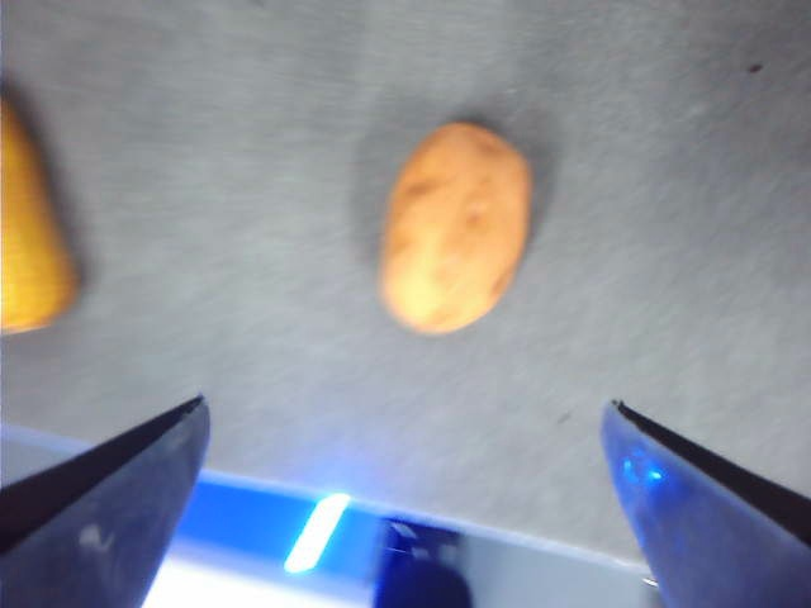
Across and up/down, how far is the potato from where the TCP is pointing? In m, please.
0.018 metres to the right / 0.013 metres up
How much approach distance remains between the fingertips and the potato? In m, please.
0.132 metres
